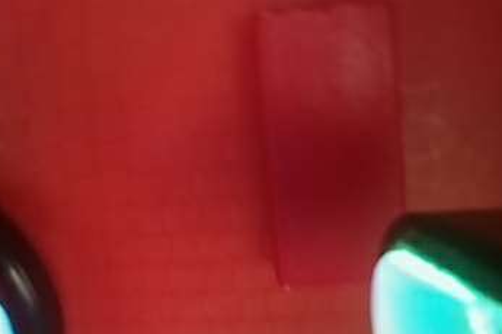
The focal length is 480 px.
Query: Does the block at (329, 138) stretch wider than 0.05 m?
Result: No
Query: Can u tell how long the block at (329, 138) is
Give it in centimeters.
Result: 6.0
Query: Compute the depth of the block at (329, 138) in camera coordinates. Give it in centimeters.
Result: 10.2
